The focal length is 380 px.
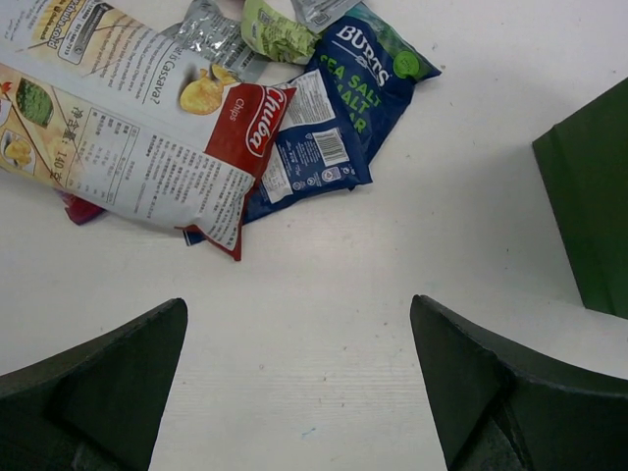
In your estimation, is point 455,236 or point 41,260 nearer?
point 41,260

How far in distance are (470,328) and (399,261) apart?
1.031 ft

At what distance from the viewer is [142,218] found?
1.095 ft

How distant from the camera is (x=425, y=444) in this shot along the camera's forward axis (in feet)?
1.304

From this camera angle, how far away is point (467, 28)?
1.557 feet

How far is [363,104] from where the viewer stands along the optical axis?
1.314ft

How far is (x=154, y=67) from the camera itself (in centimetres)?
30.5

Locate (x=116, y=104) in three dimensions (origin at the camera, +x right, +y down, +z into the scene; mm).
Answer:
(-164, -108, 303)

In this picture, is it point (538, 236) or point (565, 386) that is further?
point (538, 236)

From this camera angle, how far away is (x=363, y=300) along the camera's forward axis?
1.333ft

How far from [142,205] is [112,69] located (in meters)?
0.110

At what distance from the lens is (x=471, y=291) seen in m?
0.429

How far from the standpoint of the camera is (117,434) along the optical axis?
9.4cm

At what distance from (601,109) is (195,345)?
43.5cm

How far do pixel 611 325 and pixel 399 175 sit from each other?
0.315 meters

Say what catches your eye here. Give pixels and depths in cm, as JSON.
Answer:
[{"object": "blue-white packet", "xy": [334, 118], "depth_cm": 40.3}, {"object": "large white-red-yellow chip bag", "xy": [129, 137], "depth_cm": 31.1}]

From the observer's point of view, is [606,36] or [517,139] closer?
[517,139]

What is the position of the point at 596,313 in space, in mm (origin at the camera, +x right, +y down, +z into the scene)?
(330, 90, 453)
